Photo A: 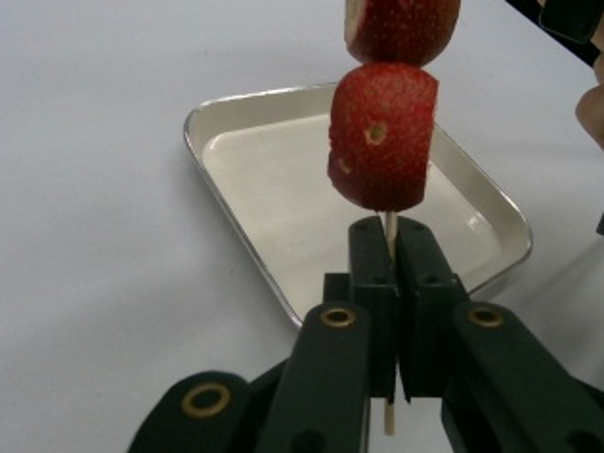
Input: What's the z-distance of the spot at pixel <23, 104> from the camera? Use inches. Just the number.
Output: 8.4
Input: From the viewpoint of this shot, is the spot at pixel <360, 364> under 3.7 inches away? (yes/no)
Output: yes
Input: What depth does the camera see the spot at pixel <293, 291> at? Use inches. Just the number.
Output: 7.1
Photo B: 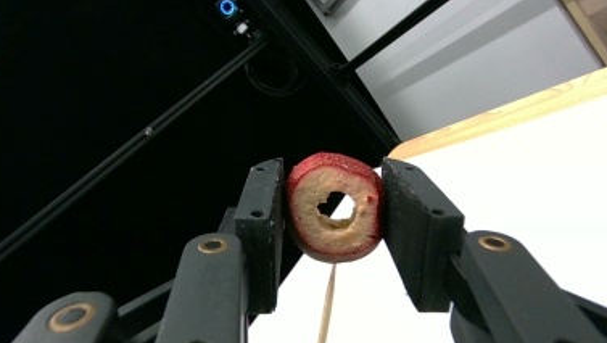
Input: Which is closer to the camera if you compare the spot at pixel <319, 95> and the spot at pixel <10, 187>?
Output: spot at pixel <10, 187>
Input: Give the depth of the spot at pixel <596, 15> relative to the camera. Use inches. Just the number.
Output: 43.2
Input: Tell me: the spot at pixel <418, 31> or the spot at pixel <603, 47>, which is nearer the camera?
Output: spot at pixel <603, 47>
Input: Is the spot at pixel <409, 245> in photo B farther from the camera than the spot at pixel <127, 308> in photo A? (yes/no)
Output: no
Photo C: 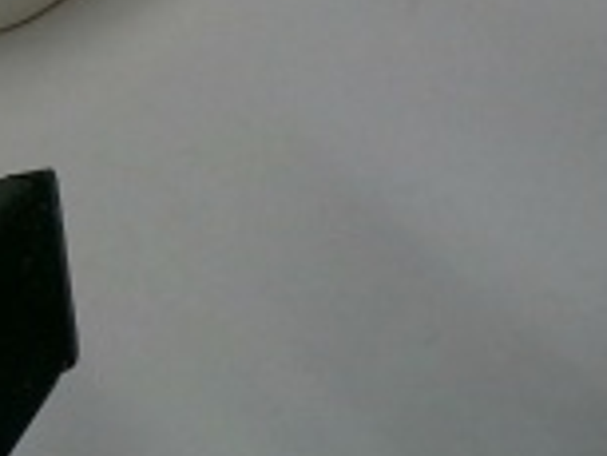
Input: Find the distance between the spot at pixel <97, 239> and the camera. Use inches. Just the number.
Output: 6.2
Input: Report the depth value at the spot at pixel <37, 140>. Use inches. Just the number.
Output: 6.7
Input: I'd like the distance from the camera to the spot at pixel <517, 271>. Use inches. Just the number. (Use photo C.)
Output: 5.5
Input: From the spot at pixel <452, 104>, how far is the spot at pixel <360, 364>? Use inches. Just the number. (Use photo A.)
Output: 11.8
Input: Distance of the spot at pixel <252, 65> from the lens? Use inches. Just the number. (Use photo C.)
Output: 6.6
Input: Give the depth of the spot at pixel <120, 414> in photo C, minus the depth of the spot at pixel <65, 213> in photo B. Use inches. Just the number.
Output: -36.4
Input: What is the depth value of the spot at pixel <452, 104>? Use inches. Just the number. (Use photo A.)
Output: 12.4
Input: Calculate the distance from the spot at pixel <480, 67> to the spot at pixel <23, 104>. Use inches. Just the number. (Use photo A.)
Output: 13.6
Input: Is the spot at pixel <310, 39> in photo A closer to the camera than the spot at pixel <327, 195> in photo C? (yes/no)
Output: no
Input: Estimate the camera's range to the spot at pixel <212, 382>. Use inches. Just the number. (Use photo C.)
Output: 5.6
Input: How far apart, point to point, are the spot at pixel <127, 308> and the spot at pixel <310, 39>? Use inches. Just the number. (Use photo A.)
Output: 9.7
